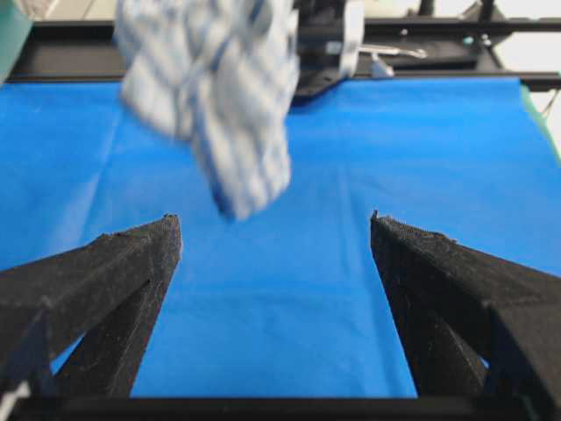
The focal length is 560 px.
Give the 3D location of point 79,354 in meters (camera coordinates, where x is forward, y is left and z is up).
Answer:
(0.130, 0.045, -0.035)

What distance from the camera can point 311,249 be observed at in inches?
20.61

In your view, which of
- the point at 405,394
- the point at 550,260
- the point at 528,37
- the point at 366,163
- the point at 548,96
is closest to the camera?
the point at 405,394

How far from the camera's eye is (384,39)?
34.02 inches

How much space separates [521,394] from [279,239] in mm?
449

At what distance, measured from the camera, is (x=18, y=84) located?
749mm

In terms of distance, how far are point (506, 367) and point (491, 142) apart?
1.986 feet

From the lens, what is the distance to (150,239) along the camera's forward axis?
0.448 ft

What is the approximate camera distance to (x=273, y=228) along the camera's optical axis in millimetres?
545

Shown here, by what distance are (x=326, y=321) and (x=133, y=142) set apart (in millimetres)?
326

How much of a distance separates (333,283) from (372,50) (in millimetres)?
461

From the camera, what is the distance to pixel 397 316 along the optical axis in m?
0.14

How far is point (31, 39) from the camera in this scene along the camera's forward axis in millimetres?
865

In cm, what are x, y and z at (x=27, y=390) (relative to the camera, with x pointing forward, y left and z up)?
(8.8, 3.8, -2.9)

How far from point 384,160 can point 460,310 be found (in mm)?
531

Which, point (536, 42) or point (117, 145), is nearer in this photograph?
point (117, 145)

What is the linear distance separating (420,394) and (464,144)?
561 millimetres

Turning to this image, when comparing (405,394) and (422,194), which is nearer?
(405,394)

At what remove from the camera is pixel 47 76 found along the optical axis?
76.0 cm

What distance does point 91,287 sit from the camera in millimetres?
105

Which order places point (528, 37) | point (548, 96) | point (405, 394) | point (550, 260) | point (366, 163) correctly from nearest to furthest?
point (405, 394) < point (550, 260) < point (366, 163) < point (548, 96) < point (528, 37)

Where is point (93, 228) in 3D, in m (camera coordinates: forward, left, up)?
(0.547, 0.174, -0.021)
